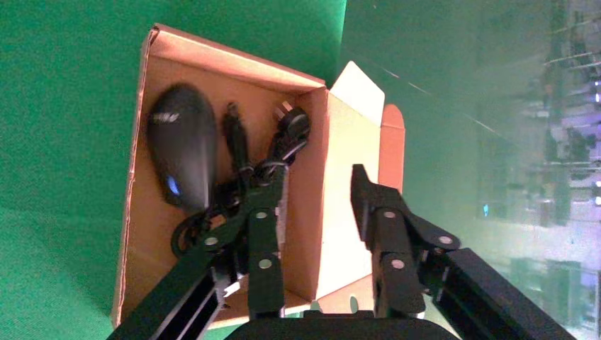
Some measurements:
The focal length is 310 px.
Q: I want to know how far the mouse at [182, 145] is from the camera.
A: About 254 mm
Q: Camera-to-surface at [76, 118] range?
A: About 239 mm
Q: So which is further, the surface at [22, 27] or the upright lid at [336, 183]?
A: The upright lid at [336, 183]
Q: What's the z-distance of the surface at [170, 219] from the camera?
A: About 276 mm
